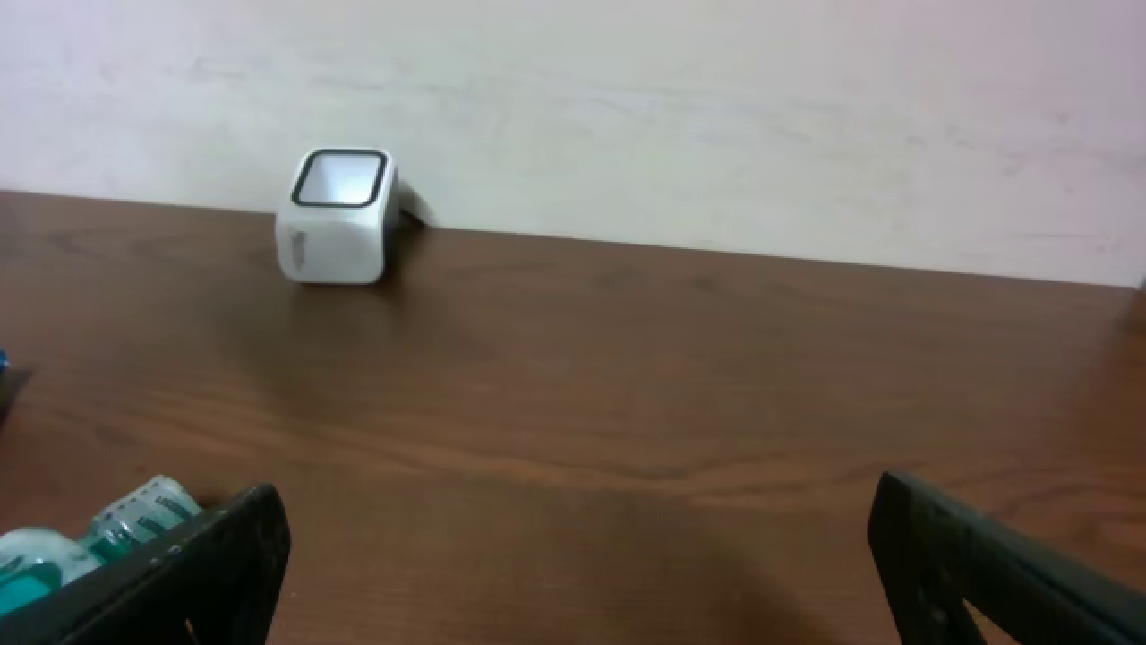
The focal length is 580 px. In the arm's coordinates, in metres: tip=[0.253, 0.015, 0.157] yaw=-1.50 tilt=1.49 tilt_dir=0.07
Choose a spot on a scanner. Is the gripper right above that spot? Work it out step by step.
Scanner: pixel (335, 214)
Going straight down, the gripper lands: below the image
Error right in the image ≈ -0.188 m
Error up in the image ≈ 0.380 m
Image right, in the arm's axes = (cos(yaw), sin(yaw)) = (cos(-1.50), sin(-1.50)) = (0.071, -0.997)
Image up, in the arm's axes = (-sin(yaw), cos(yaw)) = (0.997, 0.071)
Move = error right * image right + error up * image up = -0.188 * (0.071, -0.997) + 0.380 * (0.997, 0.071) = (0.366, 0.214) m
Target = tip + move = (0.253, 0.015) + (0.366, 0.214) = (0.619, 0.229) m
Length of the move = sqrt(0.366^2 + 0.214^2) = 0.424 m
Lined up (within 0.02 m)? 0.424 >= 0.02, so no
